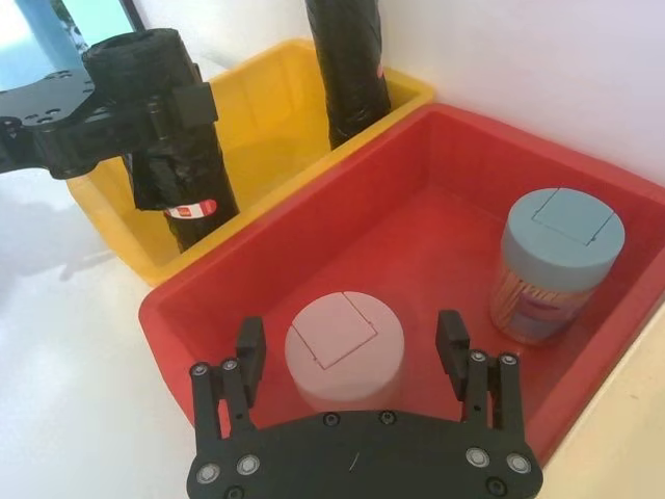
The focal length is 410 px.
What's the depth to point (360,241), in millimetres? Approximately 306 millimetres.
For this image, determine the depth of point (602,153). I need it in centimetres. About 24.2 centimetres from the camera.
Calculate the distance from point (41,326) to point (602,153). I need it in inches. About 15.8 inches, straight-line.
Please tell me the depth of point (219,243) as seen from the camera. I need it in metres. Roughly 0.232 metres from the viewpoint.
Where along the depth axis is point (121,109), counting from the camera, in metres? It's 0.180 metres away.
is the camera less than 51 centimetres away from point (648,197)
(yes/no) Yes.
